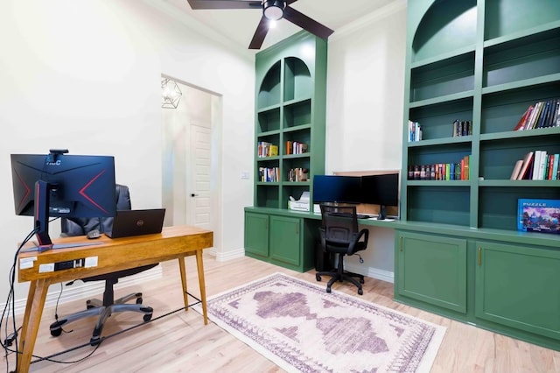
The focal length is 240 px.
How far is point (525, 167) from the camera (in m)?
2.05
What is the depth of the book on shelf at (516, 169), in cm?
209.8
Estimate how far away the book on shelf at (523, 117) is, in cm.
208.4
